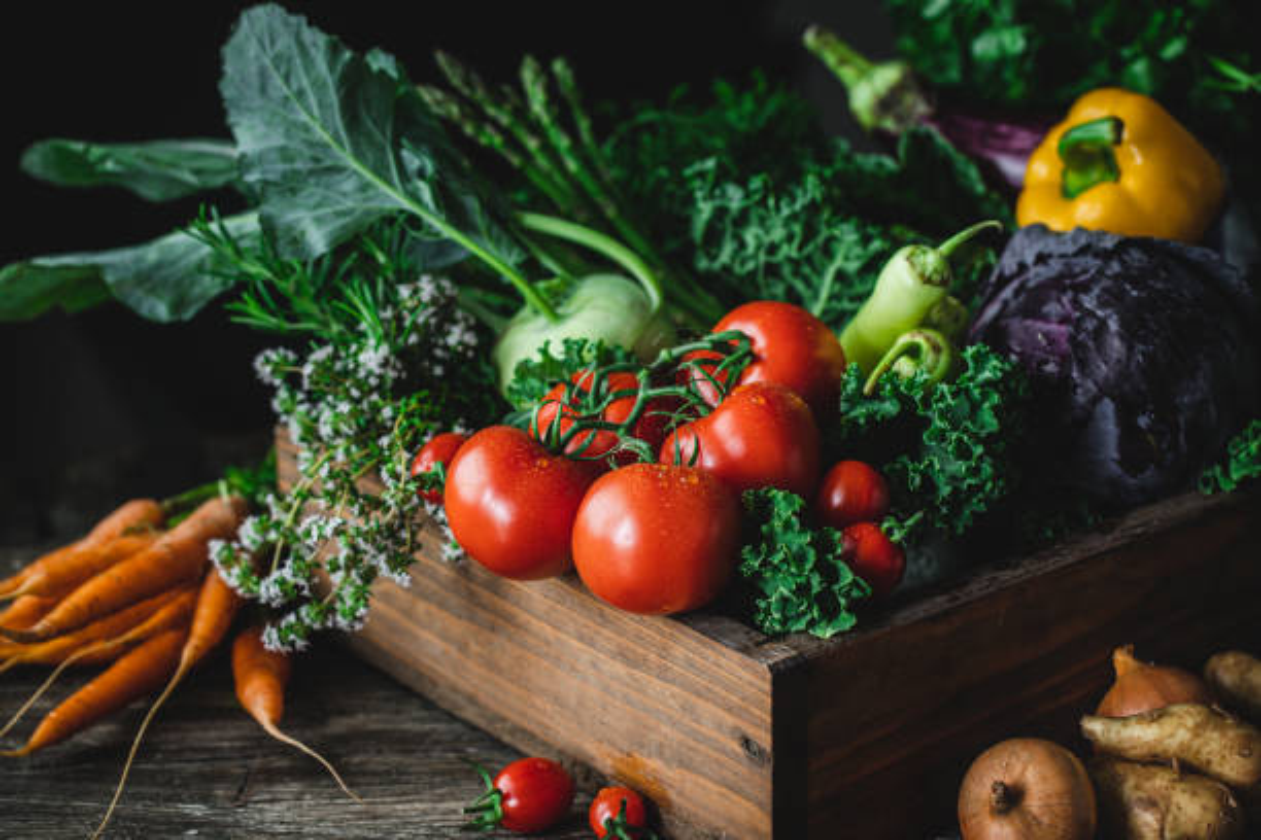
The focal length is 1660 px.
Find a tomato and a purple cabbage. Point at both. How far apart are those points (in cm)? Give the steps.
Tomato: at (753, 441), depth: about 67.2 cm
Purple cabbage: at (1123, 357), depth: about 79.1 cm
Gap across the image: about 18.9 cm
Depth gap = 79.1 - 67.2 = 11.9 cm
Distance = sqrt(gap across the image^2 + depth gap^2) = sqrt(18.9^2 + 11.9^2) = 22.3 cm
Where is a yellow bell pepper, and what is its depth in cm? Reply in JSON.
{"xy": [1121, 171], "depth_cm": 90.2}
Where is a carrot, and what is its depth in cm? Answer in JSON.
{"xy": [268, 692], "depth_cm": 79.5}
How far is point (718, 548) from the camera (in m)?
0.65
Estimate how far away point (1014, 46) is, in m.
1.05
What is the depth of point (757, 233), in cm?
95.9
